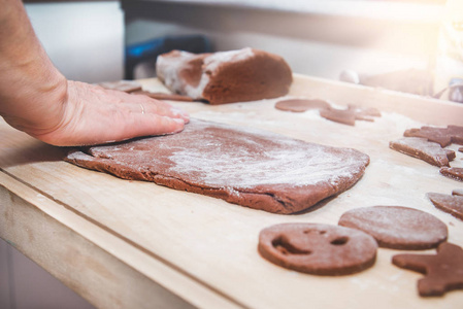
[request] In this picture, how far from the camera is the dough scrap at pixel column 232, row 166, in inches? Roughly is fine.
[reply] Approximately 24 inches.
